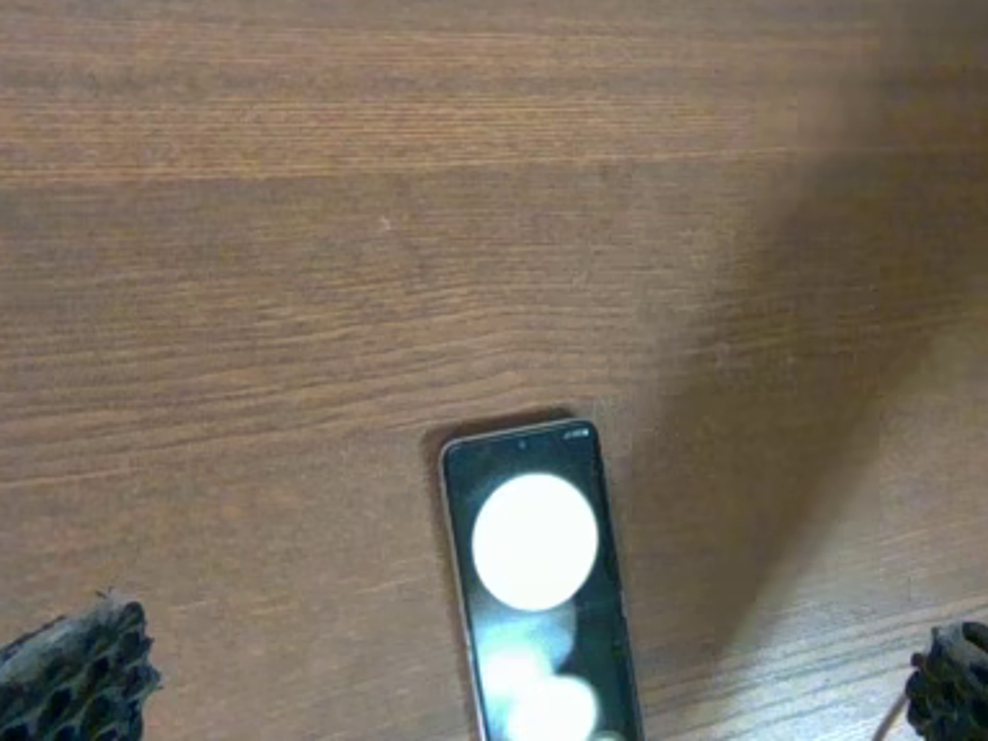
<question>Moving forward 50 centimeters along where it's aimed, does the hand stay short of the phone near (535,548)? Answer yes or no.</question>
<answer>No</answer>
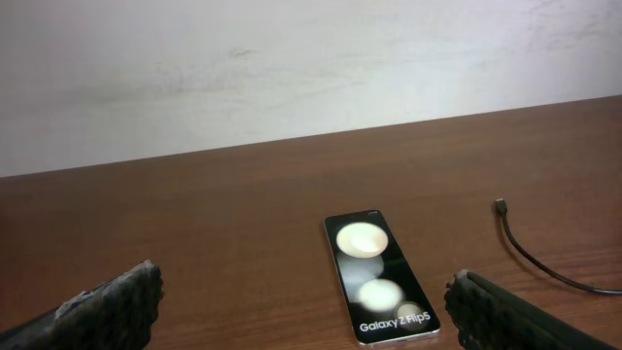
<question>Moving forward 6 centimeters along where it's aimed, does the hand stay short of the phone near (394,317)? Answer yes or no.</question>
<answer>Yes</answer>
